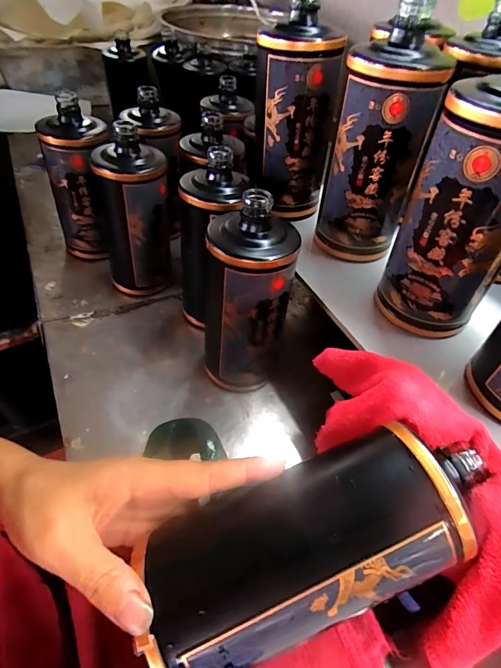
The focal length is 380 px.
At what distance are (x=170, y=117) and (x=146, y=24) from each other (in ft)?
1.61

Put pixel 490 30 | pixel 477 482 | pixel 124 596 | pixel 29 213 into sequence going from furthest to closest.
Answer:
pixel 29 213 → pixel 490 30 → pixel 477 482 → pixel 124 596

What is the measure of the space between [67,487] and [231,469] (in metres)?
0.09

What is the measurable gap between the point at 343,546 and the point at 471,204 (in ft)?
0.70

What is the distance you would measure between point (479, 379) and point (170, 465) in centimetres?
21.8

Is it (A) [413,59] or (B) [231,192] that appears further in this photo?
(B) [231,192]

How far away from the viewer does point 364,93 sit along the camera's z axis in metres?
0.29

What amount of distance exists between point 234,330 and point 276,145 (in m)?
0.20

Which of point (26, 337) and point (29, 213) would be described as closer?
point (26, 337)

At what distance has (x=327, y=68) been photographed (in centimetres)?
33.2

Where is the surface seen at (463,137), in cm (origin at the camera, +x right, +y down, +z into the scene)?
(12.6, -11.7, 22.4)

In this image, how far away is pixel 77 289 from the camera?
49.9cm

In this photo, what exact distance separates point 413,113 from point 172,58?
1.862 feet

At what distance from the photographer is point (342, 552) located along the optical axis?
18.2 cm

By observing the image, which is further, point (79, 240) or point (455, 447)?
point (79, 240)

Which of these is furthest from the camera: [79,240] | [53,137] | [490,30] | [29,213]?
[29,213]

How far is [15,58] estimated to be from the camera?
2.664ft

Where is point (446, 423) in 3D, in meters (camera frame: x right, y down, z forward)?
(0.119, 0.054, 0.229)

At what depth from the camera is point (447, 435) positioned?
0.23m

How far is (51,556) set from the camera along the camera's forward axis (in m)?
0.17

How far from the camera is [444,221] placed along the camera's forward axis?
251 mm

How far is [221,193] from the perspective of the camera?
0.37m

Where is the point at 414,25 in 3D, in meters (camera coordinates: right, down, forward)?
(0.118, -0.222, 0.272)
